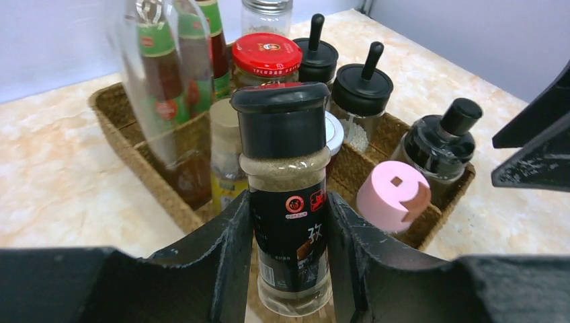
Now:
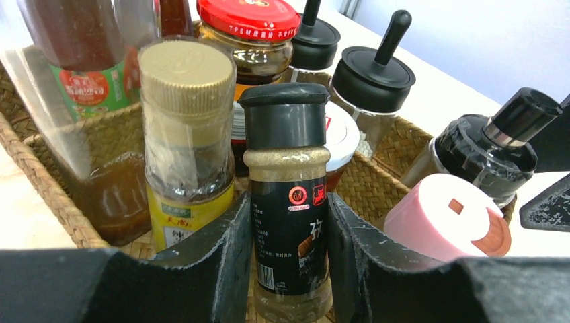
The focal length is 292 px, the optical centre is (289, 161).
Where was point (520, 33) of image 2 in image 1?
[528, 21]
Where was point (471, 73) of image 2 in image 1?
[483, 60]
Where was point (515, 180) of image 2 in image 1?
[453, 163]
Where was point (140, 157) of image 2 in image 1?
[197, 153]
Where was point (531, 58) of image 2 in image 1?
[539, 45]
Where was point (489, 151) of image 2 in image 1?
[437, 143]
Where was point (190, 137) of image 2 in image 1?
[234, 148]
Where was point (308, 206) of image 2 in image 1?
moved
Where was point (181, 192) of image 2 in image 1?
[230, 176]
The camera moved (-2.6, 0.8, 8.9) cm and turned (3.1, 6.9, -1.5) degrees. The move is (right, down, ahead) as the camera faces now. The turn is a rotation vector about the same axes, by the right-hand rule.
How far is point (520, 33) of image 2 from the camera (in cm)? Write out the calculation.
In image 1: (528, 21)
Lens distortion: small
Corrected for the turn = (528, 21) rotated by (-3.1, -6.9, 1.5) degrees = (473, 56)
Disparity in x = 473 − 520 = -47 px
Pixels from centre = 473 − 289 = 184 px
Depth = (focal length × move right − pixels from centre × move ahead) ÷ disparity = (292 × (-2.6) − 184 × 8.9) ÷ (-47) = (-759.2 − 1637.6) ÷ (-47) = -2396.8 ÷ (-47) = 51.0 cm
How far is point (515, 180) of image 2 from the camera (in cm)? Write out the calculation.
In image 1: (453, 163)
Lens distortion: small
Corrected for the turn = (453, 163) rotated by (-3.1, -6.9, 1.5) degrees = (409, 182)
Disparity in x = 409 − 515 = -106 px
Pixels from centre = 409 − 289 = 120 px
Depth = (focal length × move right − pixels from centre × move ahead) ÷ disparity = (292 × (-2.6) − 120 × 8.9) ÷ (-106) = (-759.2 − 1068) ÷ (-106) = -1827.2 ÷ (-106) = 17.2 cm
